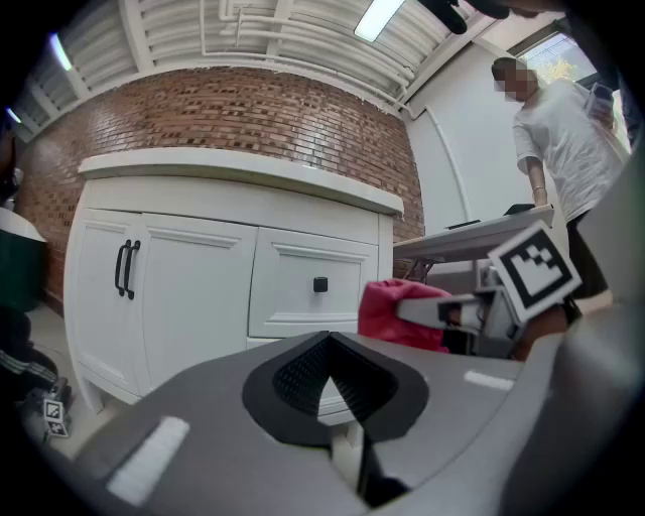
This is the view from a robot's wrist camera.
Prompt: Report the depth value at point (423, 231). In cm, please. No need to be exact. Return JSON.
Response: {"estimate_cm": 119}

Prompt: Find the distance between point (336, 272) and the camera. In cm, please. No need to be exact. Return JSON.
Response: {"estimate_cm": 34}

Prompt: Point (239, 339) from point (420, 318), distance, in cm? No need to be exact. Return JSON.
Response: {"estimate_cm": 32}

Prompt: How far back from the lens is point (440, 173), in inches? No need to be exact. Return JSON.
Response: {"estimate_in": 43}

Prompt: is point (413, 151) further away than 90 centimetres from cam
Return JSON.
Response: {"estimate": true}

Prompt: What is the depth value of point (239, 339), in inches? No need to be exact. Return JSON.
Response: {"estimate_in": 10}

